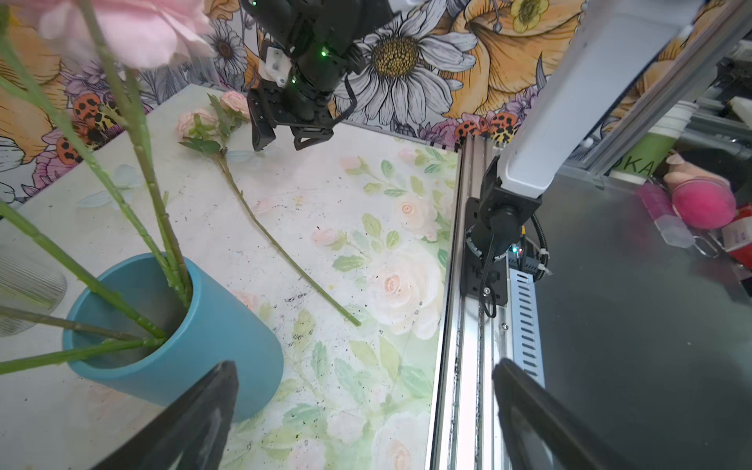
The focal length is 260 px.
Q1. would moving the gripper left put more distance between it and the blue vase seen at (220, 331)?
A1. nope

Q2. For horizontal centring in the photo, must the stem seen at (111, 296) travel left or right?
A2. right

Q3. Would the gripper's fingertips stop short of the blue vase seen at (220, 331) on a forward move of 10 cm?
A3. nope

